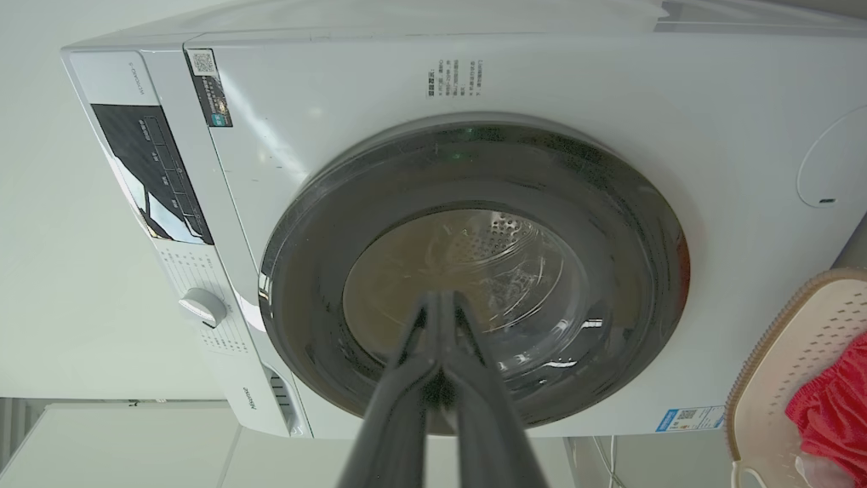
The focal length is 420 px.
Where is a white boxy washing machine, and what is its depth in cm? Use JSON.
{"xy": [595, 157], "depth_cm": 36.4}
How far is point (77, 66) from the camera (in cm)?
36.3
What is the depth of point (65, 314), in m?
1.287
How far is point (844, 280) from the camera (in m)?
0.371
